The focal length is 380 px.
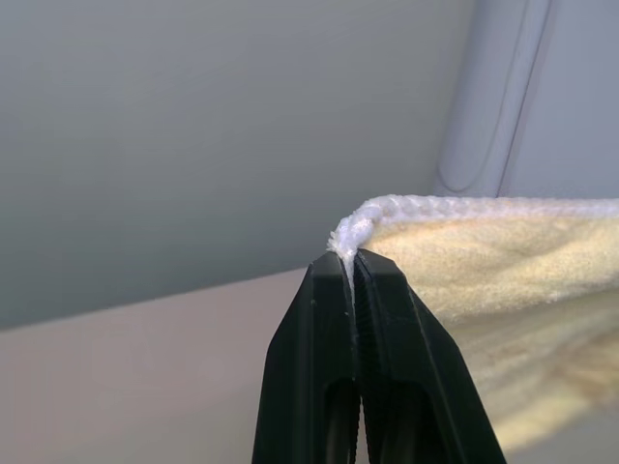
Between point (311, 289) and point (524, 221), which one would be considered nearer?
point (311, 289)

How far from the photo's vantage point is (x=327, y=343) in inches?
2.54

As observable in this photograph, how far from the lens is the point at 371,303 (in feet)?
0.243

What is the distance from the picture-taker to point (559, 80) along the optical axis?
83.2 cm

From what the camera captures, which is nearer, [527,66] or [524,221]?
[524,221]

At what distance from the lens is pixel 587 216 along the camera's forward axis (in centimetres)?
13.6

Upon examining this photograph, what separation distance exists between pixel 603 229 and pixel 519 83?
2.988ft

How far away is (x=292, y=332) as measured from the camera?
2.67 inches

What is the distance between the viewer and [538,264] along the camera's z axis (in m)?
0.129

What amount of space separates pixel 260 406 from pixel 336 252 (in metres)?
0.047

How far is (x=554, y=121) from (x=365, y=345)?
99.2cm

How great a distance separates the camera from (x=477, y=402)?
6.0 centimetres

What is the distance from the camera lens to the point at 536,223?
12.5cm

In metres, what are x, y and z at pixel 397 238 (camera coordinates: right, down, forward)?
(0.026, 0.001, 0.111)

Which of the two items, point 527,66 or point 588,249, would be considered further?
point 527,66

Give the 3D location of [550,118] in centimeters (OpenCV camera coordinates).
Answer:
(54.8, -26.4, 85.7)

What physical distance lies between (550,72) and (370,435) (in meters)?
1.018

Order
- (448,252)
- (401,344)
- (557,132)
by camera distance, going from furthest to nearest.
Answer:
(557,132)
(448,252)
(401,344)

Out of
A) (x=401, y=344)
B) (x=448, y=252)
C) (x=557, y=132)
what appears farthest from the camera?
(x=557, y=132)

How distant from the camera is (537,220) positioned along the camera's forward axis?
0.412 ft

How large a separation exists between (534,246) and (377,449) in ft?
0.309

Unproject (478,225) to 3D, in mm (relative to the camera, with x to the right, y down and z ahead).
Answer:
(53, -3, 119)
